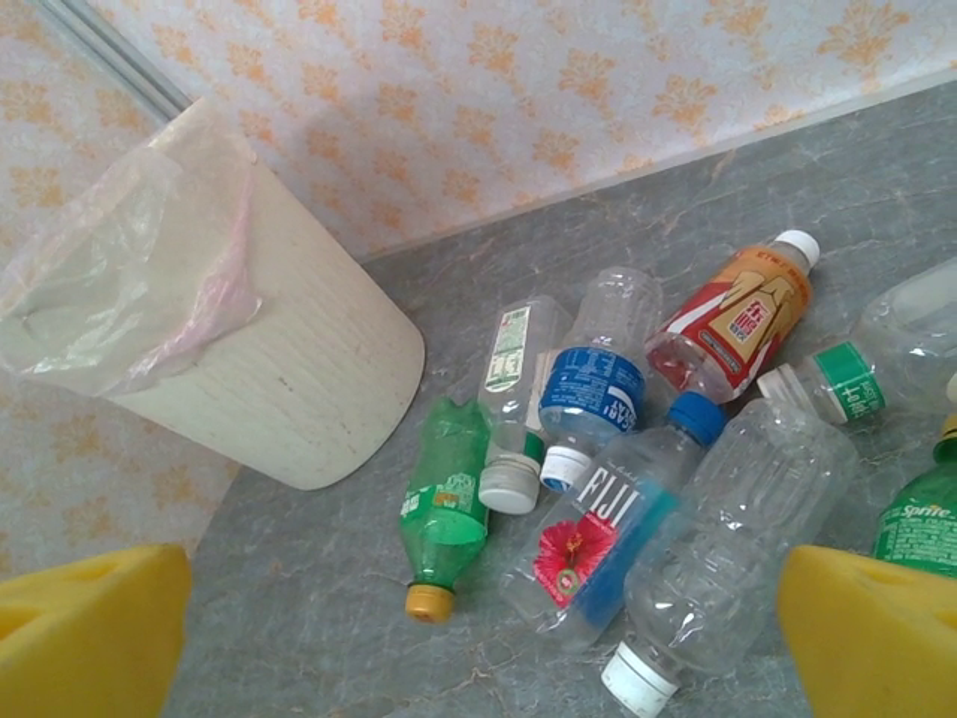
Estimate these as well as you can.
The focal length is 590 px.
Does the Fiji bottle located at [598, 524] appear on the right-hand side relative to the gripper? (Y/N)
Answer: Y
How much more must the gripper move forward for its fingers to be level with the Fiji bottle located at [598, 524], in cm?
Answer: 17.5 centimetres
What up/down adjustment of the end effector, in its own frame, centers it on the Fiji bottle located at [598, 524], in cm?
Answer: down by 14.9 centimetres
